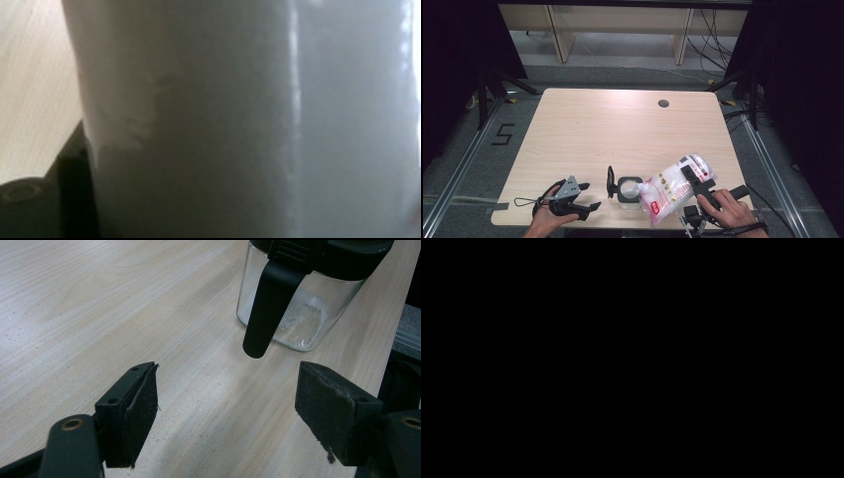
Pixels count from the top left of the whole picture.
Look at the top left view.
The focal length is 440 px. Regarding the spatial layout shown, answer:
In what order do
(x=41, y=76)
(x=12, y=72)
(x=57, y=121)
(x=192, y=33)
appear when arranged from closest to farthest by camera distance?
(x=192, y=33) → (x=12, y=72) → (x=41, y=76) → (x=57, y=121)

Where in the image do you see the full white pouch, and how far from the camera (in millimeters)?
(255, 72), 58 millimeters

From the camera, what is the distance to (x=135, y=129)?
0.211ft

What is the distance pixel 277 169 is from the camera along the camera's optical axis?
0.063m

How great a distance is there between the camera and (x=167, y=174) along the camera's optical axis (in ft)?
0.213

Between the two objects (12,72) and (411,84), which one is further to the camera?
(12,72)

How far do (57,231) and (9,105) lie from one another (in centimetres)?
28.4

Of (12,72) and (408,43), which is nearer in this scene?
(408,43)

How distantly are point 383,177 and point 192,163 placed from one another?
1.12 inches

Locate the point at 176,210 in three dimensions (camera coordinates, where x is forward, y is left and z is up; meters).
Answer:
(0.067, 0.005, -0.013)

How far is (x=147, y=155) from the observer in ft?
0.214

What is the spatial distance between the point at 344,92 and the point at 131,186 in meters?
0.034

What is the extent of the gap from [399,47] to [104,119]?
0.143ft

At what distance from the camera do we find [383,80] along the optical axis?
0.062 meters

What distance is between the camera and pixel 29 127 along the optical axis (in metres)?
0.363

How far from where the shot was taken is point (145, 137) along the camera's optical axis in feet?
0.211

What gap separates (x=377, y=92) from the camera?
62mm

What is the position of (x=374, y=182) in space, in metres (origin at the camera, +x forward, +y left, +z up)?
(0.067, -0.024, -0.009)
